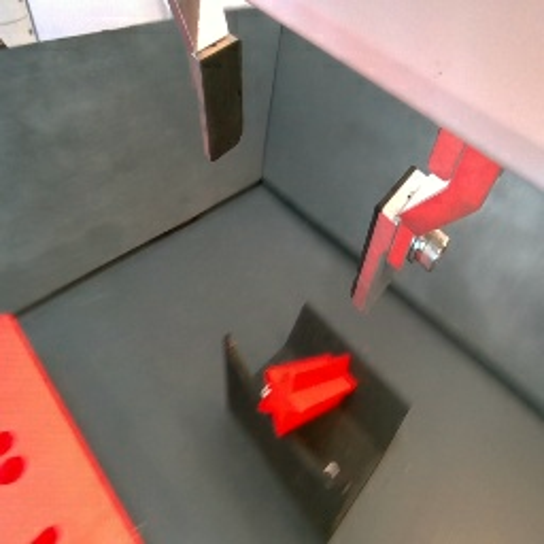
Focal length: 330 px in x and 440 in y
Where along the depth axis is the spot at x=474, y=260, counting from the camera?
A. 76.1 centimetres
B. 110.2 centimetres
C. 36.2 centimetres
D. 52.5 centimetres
C
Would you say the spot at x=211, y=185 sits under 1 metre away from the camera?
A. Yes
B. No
A
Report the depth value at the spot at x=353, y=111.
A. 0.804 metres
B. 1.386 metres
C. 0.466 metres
C
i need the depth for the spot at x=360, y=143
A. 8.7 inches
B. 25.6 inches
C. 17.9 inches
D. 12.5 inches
C
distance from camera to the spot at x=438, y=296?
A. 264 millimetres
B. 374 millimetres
B
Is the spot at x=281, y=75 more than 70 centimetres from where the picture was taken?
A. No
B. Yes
A
